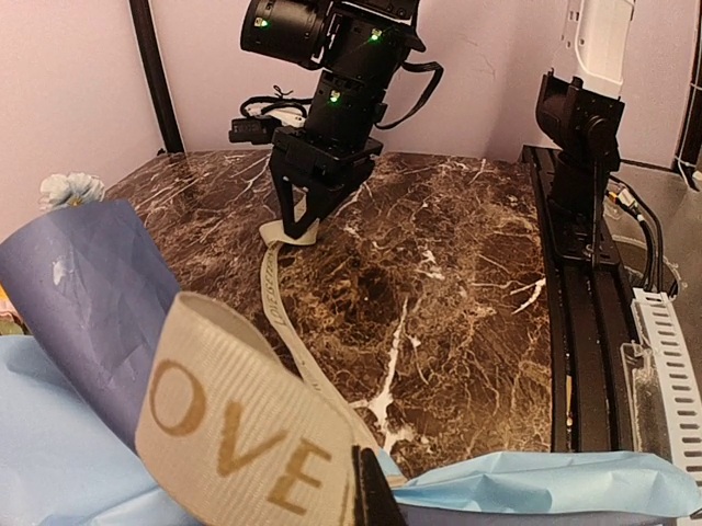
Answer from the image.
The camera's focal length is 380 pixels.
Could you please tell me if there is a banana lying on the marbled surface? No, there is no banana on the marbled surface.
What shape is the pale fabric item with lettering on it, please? A long, flat strip
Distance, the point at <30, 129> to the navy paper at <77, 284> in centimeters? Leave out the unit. 60.8
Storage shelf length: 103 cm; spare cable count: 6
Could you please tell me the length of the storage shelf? The storage shelf is 103 cm long.
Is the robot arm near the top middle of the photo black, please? Yes, it is black.
